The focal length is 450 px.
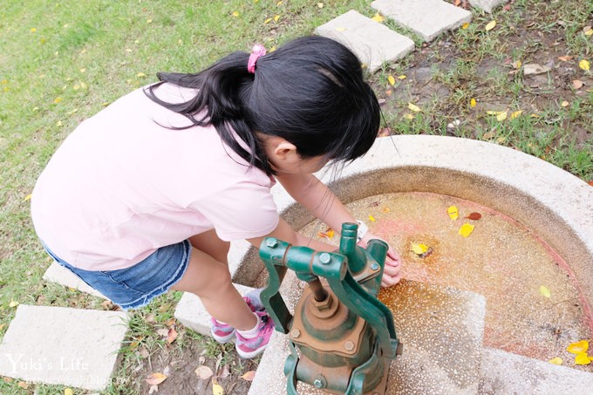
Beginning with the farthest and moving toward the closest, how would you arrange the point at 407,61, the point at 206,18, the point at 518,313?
the point at 206,18 > the point at 407,61 > the point at 518,313

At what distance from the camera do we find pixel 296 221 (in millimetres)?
2375

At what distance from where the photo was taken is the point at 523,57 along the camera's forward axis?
2910 mm

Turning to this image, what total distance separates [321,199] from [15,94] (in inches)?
168

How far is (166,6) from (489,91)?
3.71 meters

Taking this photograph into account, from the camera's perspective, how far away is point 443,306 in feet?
5.05

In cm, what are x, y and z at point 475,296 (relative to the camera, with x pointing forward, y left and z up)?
(156, -62, -35)

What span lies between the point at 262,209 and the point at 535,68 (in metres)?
2.36

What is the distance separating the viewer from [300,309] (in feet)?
3.88

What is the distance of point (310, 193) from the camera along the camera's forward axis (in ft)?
5.84

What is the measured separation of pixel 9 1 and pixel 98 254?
7038 mm

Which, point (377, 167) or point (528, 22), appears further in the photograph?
point (528, 22)

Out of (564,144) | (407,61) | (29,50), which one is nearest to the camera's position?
(564,144)

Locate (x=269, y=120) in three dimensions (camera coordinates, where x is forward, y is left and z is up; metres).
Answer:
(1.24, 0.07, 0.21)

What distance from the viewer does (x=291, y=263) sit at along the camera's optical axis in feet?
2.93

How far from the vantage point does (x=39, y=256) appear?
2.94 m

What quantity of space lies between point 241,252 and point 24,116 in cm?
329

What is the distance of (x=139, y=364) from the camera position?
223 centimetres

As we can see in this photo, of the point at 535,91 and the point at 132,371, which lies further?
the point at 535,91

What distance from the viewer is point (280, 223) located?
1.62m

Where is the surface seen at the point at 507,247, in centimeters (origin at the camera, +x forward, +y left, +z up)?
(213, -101, -24)

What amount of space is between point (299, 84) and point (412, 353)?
0.93 m

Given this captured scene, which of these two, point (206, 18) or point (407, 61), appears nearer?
point (407, 61)
